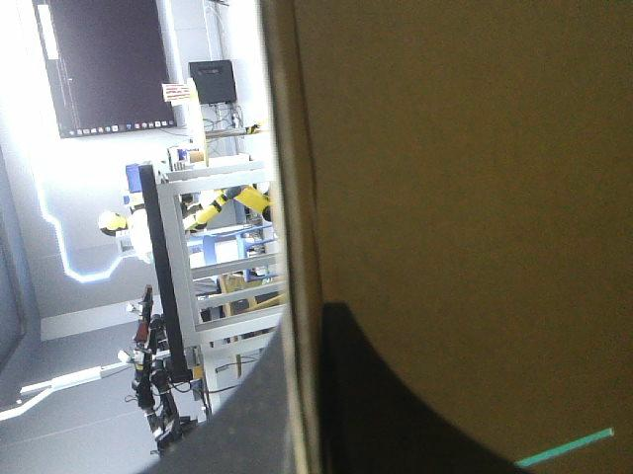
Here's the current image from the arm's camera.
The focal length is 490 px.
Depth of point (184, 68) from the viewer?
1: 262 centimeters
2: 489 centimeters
2
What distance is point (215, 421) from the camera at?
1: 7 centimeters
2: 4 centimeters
1
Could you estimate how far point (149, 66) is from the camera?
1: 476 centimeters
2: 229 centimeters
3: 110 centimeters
1
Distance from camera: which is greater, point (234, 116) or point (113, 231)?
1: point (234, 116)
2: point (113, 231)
1
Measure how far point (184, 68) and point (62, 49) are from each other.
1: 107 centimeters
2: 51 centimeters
1
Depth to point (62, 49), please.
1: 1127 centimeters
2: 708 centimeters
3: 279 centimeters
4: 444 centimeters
4
